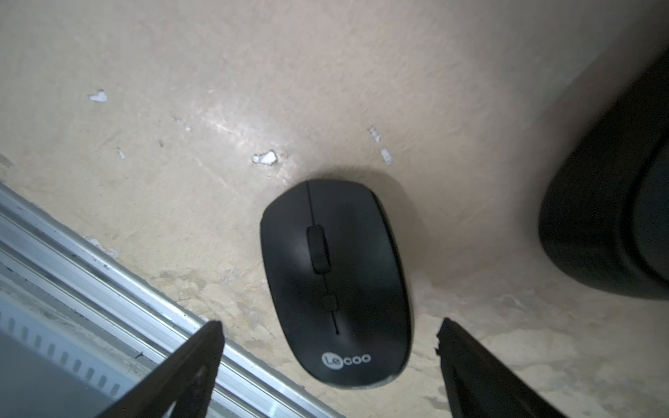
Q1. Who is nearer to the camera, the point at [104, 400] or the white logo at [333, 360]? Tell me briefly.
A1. It's the white logo at [333, 360].

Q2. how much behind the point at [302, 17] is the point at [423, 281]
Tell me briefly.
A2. It's 3.1 cm deeper.

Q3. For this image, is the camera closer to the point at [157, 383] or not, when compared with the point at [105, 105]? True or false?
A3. true

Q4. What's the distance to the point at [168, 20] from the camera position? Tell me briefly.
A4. Roughly 9.1 cm.

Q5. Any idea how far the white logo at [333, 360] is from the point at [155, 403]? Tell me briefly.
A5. Around 6.2 cm, point to point.

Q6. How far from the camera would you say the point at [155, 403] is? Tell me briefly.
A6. It's 6.2 cm away.

